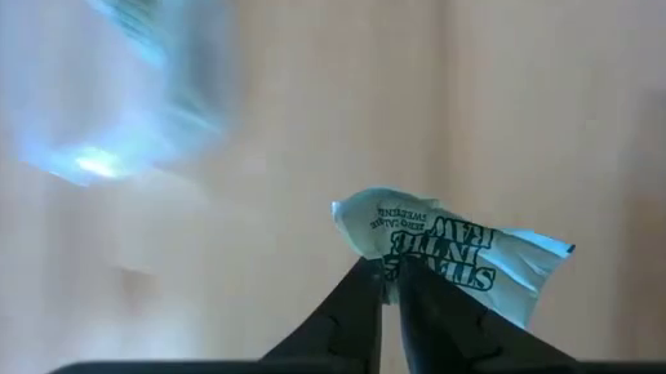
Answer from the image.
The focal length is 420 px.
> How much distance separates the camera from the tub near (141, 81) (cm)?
21.9 centimeters
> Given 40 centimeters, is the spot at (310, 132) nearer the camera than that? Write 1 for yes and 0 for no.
1
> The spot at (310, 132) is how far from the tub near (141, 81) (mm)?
106 millimeters
